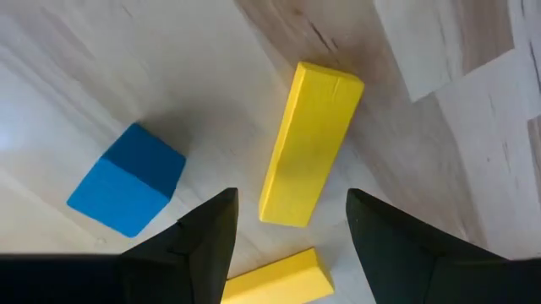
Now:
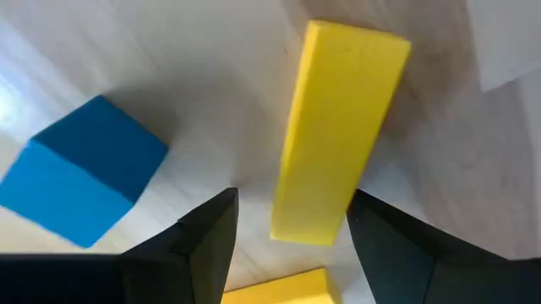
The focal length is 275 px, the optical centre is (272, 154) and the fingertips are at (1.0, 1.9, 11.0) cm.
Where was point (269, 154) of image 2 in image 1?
[261, 158]
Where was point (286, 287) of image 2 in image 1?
[285, 268]
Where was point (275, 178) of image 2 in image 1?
[264, 176]
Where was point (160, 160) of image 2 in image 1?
[182, 168]
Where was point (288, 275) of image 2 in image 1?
[285, 257]
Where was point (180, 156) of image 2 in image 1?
[196, 164]
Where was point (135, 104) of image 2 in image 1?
[161, 128]
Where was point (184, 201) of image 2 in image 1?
[197, 199]
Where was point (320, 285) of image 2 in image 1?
[313, 265]
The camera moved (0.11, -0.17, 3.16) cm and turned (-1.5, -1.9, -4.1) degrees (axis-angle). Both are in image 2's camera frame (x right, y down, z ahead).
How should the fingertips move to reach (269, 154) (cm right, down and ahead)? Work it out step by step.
In image 1: (261, 158)
Lens distortion: small
Corrected for the turn = (261, 158) rotated by (1.5, 1.9, 4.1) degrees = (270, 150)
Shift in y = 150 − 154 = -4 px, too small to triangulate
Depth by eye ≈ 9.8 cm
Right of the camera = (x − centre x) × depth / focal length = (269 − 272) × 9.8 / 275 = -0.1 cm
Down from the camera = (y − centre y) × depth / focal length = (154 − 154) × 9.8 / 275 = 0.0 cm
Offset = (right, down, depth) − fingertips = (-0.1, 0.0, 9.8) − (1.0, 1.9, 11.0) = (-1.1, -1.9, -1.2) cm
Between the fingers? no
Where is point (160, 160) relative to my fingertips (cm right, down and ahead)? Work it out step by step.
In image 1: (182, 168)
Lens distortion: small
Corrected for the turn = (182, 168) rotated by (1.5, 1.9, 4.1) degrees = (192, 155)
Shift in x = 192 − 160 = 32 px
Pixels from centre = 192 − 272 = -80 px
Depth = (focal length × move right − pixels from centre × move ahead) / shift = (275 × 0.11 − (-80) × 3.16) / 32 = (30.25 − (-252.8)) / 32 = 283.05 / 32 = 8.8 cm
Right of the camera = (x − centre x) × depth / focal length = (160 − 272) × 8.8 / 275 = -3.6 cm
Down from the camera = (y − centre y) × depth / focal length = (160 − 154) × 8.8 / 275 = 0.2 cm
Offset = (right, down, depth) − fingertips = (-3.6, 0.2, 8.8) − (1.0, 1.9, 11.0) = (-4.6, -1.7, -2.2) cm
Between the fingers? no
